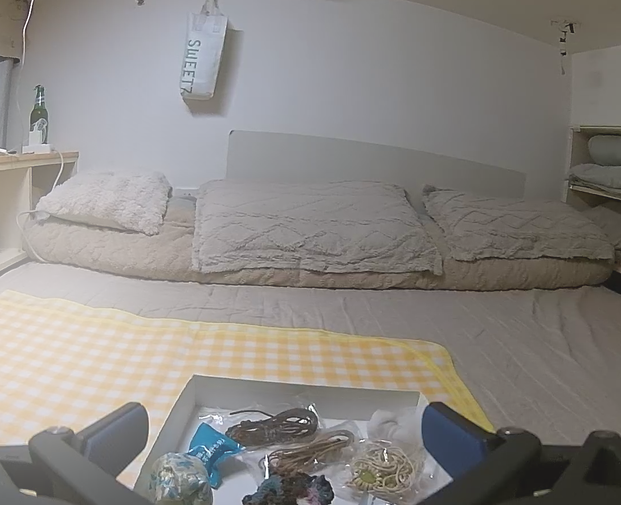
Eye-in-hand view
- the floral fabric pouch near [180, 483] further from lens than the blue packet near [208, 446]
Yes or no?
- No.
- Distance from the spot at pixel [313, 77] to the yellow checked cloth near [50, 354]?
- 118.1 cm.
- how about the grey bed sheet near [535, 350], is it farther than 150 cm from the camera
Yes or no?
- No.
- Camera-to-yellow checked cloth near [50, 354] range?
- 59.3 cm.
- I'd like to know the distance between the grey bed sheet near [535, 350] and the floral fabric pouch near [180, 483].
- 76.8 cm.
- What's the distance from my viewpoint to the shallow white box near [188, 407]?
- 49.1 cm.
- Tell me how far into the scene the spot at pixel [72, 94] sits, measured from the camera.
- 128.2 cm.
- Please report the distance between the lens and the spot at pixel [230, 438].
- 42.9 cm.
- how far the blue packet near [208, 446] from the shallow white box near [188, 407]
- 9.2 cm.
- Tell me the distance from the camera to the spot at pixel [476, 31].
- 138.8 cm.
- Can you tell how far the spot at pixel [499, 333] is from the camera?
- 88.0 cm.
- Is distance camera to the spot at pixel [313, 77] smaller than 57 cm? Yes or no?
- No.
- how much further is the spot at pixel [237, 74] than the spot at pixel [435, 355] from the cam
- 59.8 cm.
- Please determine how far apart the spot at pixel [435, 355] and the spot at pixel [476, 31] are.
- 129.4 cm.
